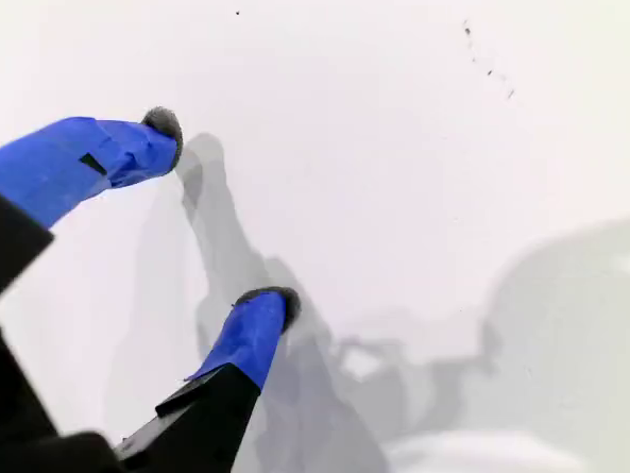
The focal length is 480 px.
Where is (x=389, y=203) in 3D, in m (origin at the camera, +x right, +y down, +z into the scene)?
(0.019, -0.008, 0.123)

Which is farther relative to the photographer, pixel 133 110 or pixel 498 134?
pixel 133 110

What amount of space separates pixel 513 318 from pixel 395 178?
44mm

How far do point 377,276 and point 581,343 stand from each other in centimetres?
4.8

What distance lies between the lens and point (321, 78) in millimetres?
129

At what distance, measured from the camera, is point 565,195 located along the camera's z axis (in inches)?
4.11

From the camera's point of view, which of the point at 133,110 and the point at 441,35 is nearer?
the point at 441,35

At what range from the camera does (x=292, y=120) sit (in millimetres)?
134

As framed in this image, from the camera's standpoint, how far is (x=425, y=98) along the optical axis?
117 millimetres

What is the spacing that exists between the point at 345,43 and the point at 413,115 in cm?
2.7

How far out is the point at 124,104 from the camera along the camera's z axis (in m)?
0.165

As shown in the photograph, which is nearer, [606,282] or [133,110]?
[606,282]

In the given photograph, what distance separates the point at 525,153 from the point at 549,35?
0.025 meters

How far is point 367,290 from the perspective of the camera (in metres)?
0.127

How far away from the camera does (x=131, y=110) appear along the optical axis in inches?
6.42

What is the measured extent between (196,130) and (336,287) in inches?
2.62

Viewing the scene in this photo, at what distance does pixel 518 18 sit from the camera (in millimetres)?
106

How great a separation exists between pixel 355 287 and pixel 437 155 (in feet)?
0.132

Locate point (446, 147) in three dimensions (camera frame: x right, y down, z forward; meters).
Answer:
(0.031, -0.021, 0.115)

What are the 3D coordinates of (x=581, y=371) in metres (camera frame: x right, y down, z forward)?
(0.059, 0.030, 0.106)

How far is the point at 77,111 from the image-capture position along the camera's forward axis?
177 mm
